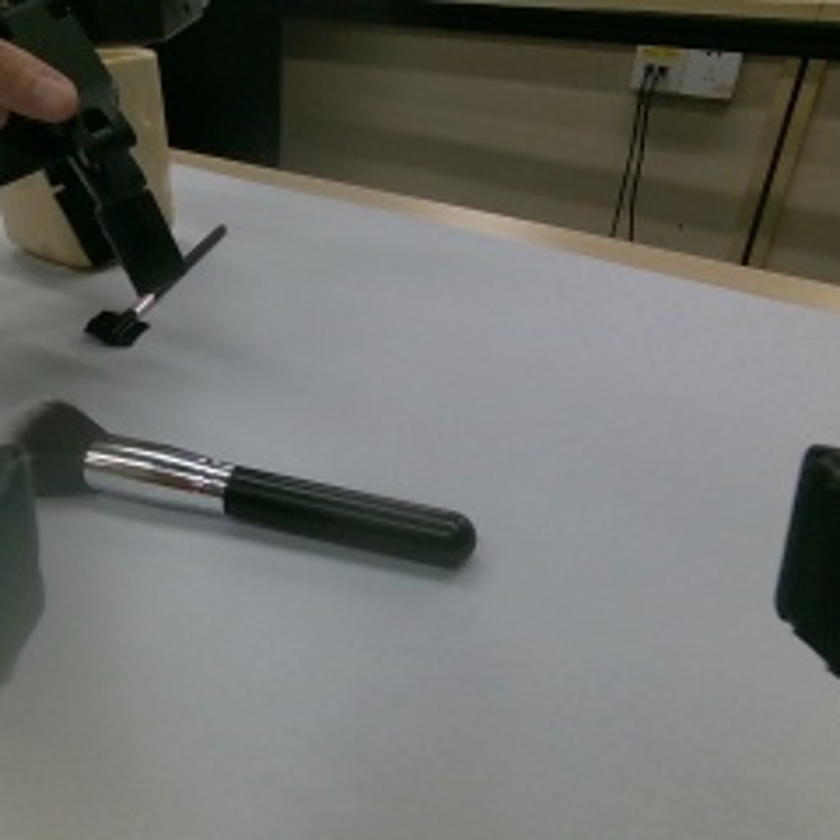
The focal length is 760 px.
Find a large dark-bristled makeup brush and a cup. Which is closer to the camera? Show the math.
Large dark-bristled makeup brush: at (85, 460), depth ≈ 25.5 cm
Cup: at (36, 229), depth ≈ 43.0 cm
Compare the depths: 25.5 < 43.0
Closer: large dark-bristled makeup brush
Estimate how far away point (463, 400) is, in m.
0.317
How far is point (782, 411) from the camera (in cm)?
30.9
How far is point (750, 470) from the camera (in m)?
0.276
